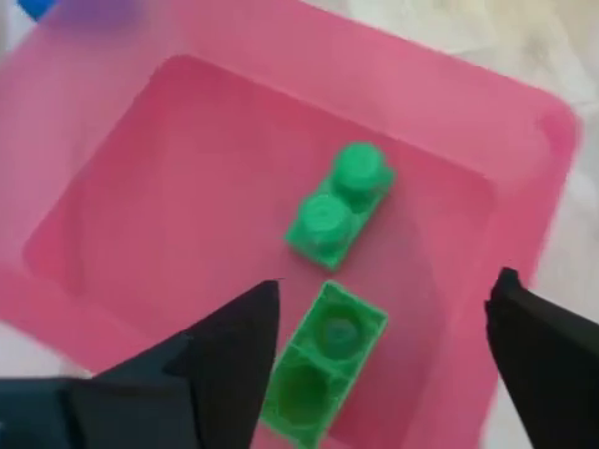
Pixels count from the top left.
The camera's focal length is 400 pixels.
**Question:** How far above or below the gripper's pointing line is the green block at pixel <320, 363> in the wrist camera image? In centimeters, please.
**Answer:** 5.6 cm down

**Question:** Range to the green block at pixel <320, 363>? In centimeters, please.
**Answer:** ~16.7 cm

**Question:** Along the gripper's pointing direction, how far is the fingertip plane from the pink tray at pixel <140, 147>? In centimeters, please.
**Answer:** ~15.1 cm

**Question:** You're looking through the wrist camera. How would you move to aim straight at the pink tray? In centimeters, please.
**Answer:** 13.3 cm left / 1.5 cm up

**Question:** Tell me which way, left or right, the TCP should go for the green block at pixel <320, 363>.
**Answer:** left

